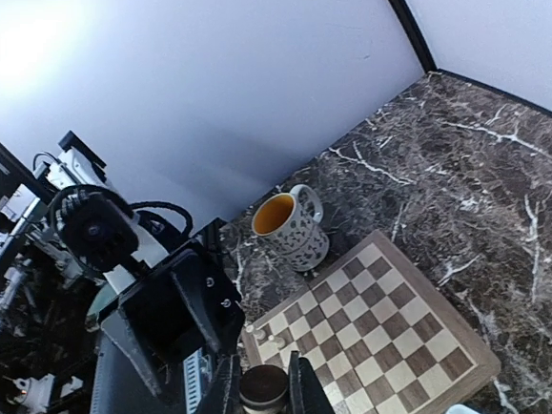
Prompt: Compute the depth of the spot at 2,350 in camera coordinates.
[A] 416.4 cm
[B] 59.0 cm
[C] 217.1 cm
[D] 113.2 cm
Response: C

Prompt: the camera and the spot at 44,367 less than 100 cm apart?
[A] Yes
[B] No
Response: B

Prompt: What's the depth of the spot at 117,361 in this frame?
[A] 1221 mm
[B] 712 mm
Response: B

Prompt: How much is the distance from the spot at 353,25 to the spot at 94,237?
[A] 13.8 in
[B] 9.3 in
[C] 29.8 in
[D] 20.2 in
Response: C

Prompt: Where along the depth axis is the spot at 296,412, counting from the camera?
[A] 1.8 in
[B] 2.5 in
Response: B

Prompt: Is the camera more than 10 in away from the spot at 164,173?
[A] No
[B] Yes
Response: B

